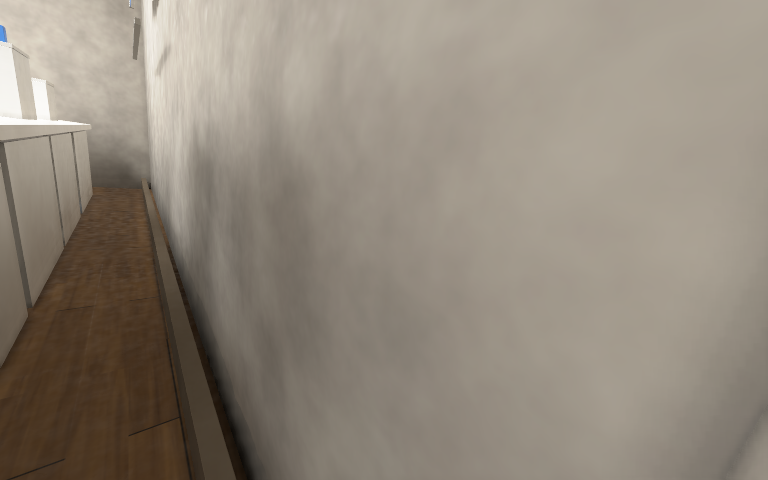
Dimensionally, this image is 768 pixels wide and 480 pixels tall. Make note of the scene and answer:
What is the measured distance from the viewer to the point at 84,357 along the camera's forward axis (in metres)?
1.230

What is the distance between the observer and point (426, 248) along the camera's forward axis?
0.282 metres

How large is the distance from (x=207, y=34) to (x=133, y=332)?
137.6 cm

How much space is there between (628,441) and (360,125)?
1.174ft

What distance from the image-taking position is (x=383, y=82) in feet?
1.039

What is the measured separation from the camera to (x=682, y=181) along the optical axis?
0.148m

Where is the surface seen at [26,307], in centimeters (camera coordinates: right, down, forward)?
(-172.6, 32.6, 140.9)

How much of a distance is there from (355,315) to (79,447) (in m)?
1.160

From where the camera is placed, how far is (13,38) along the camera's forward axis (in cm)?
353.9

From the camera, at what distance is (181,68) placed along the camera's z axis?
1.461 meters

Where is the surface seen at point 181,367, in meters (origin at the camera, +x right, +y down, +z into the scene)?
(-0.709, 0.447, 1.022)

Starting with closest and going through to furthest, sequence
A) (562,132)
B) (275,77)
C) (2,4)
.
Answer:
(562,132) < (275,77) < (2,4)

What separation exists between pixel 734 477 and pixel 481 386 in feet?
0.449

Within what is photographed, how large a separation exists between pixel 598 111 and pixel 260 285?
680mm

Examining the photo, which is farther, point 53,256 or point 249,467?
point 53,256

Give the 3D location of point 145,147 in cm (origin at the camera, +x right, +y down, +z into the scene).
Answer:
(-374.6, -145.3, 458.3)

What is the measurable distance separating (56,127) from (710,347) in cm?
325.4

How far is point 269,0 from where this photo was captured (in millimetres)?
548

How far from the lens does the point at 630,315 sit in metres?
0.167

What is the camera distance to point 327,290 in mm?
437

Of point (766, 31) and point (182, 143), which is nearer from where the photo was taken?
point (766, 31)

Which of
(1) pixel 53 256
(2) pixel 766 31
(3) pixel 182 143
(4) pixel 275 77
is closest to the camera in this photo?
(2) pixel 766 31

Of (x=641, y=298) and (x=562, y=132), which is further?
(x=562, y=132)
